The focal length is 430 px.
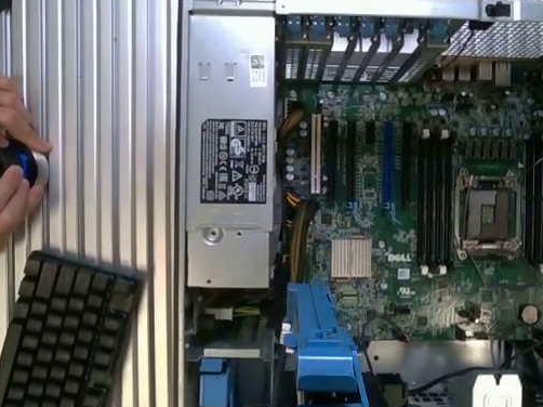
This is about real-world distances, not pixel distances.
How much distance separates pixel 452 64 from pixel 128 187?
0.38 m

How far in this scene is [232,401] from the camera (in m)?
0.36

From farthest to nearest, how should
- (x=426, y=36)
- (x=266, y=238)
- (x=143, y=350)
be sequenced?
(x=143, y=350)
(x=426, y=36)
(x=266, y=238)

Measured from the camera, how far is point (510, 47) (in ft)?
1.30

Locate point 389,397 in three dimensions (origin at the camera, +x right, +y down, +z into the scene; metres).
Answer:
(0.115, 0.188, 0.399)

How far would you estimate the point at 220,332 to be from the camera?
0.38m

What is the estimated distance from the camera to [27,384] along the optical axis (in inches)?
18.14

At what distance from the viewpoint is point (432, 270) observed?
1.501 feet

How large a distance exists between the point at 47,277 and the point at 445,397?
44.9 centimetres

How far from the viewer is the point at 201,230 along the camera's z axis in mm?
328

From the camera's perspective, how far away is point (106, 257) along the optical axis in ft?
1.62

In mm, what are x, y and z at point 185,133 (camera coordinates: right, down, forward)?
(-64, -52, 326)

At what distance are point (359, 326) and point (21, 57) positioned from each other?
0.49m

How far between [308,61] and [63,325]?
0.38 meters

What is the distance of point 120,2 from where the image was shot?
0.50 meters

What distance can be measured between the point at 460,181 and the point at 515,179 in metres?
0.07

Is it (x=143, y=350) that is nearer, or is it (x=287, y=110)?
(x=287, y=110)

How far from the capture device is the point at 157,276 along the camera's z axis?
492mm

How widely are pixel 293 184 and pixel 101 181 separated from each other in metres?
0.22

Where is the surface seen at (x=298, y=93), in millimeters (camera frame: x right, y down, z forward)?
(30, -122, 477)

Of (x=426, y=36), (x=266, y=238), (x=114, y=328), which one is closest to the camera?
(x=266, y=238)

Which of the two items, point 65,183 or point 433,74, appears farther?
point 65,183

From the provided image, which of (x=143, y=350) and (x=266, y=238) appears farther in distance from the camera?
(x=143, y=350)
